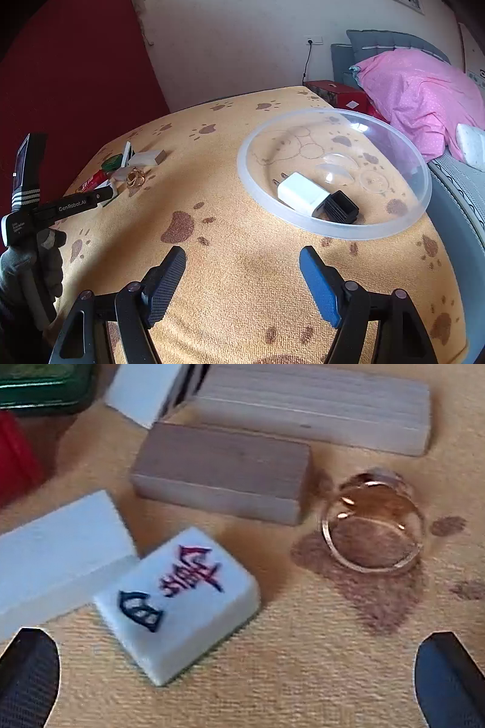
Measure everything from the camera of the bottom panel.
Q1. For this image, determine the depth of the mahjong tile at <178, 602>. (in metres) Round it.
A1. The mahjong tile at <178, 602> sits about 0.15m away.

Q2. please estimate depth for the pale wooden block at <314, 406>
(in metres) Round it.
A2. I'd estimate 0.20m.

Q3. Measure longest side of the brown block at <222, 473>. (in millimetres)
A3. I'd put the brown block at <222, 473> at 60mm.

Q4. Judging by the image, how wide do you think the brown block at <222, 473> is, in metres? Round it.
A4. About 0.03m across.

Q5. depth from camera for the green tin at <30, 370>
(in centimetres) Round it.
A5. The depth is 22cm.

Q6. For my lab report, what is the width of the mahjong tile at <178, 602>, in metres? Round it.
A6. Somewhere near 0.04m.

